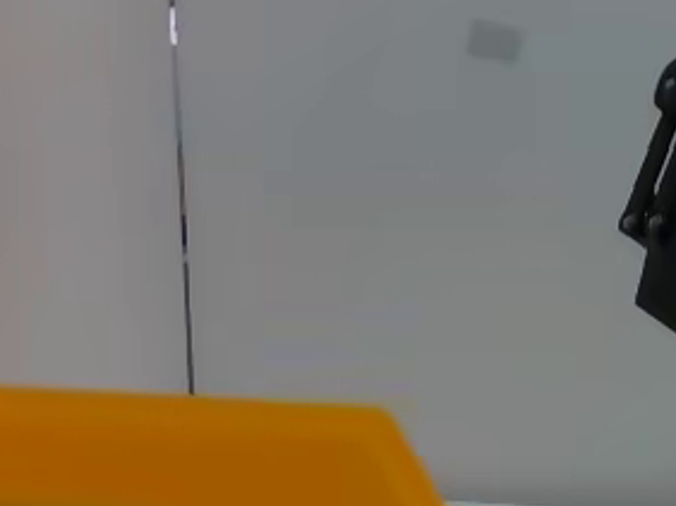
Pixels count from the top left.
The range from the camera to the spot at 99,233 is 31.5 inches.
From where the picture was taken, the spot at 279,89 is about 33.4 inches away.
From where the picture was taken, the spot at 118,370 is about 32.2 inches away.
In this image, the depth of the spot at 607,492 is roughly 31.8 inches.
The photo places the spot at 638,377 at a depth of 31.3 inches.
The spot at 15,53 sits 28.8 inches from the camera.
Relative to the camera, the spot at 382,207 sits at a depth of 32.9 inches.
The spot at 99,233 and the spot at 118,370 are 3.1 inches apart.
